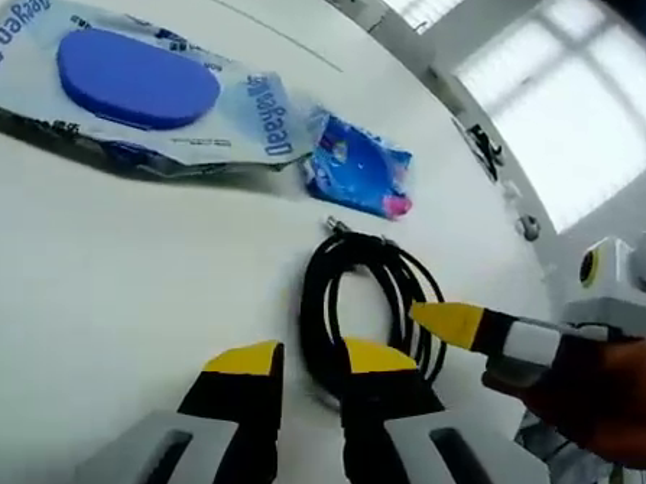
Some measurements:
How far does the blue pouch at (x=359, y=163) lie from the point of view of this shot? Depth: 26.7 centimetres.
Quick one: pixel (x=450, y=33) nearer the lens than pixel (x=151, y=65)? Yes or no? no
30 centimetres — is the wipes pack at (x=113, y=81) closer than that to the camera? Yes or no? yes
